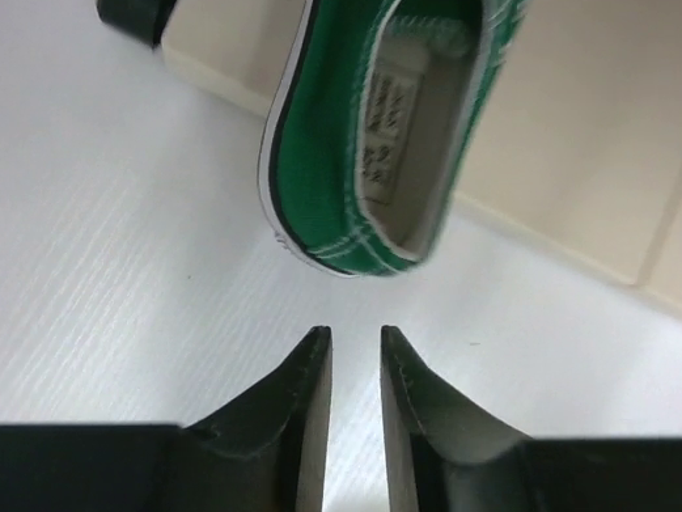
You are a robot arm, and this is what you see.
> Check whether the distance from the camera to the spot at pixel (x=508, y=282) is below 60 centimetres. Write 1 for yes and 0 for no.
1
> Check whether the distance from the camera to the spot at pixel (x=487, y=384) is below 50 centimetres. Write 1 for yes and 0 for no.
1
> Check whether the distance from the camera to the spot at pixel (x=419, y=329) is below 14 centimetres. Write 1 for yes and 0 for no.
0
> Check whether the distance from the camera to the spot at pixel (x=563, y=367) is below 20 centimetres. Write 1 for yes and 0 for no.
0
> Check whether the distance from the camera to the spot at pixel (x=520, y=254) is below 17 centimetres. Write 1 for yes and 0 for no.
0
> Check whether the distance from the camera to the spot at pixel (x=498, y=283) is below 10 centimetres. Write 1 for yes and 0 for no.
0
